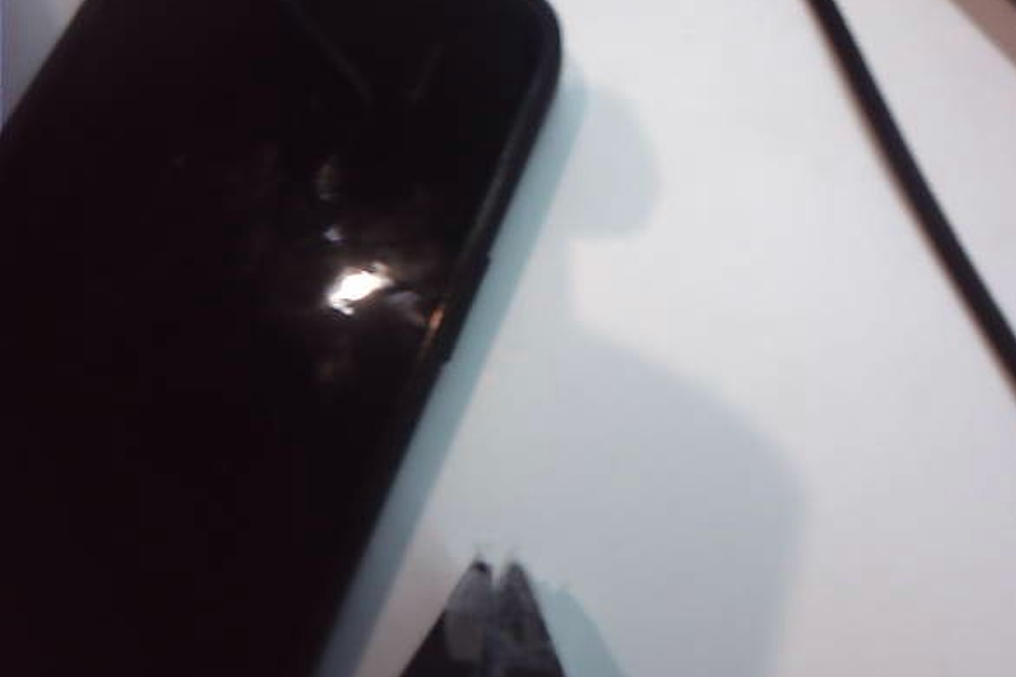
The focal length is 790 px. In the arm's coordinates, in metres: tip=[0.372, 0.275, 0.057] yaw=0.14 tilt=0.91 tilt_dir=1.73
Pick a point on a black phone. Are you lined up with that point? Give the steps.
Black phone: pixel (264, 151)
Where the gripper would land if lowered vertically: (509, 568)
Error right in the picture ~ -0.042 m
Error up in the picture ~ 0.061 m
Picture right, in the arm's axes = (cos(yaw), sin(yaw)) = (cos(0.14), sin(0.14)) = (0.990, 0.140)
Picture up, in the arm's axes = (-sin(yaw), cos(yaw)) = (-0.140, 0.990)
Move = error right * picture right + error up * picture up = -0.042 * (0.990, 0.140) + 0.061 * (-0.140, 0.990) = (-0.050, 0.055) m
Goal = tip + move = (0.372, 0.275) + (-0.050, 0.055) = (0.322, 0.330) m
Distance to move = sqrt((-0.050)**2 + 0.055**2) = 0.074 m
Lined up (within 0.02 m)? 0.074 >= 0.02, so no
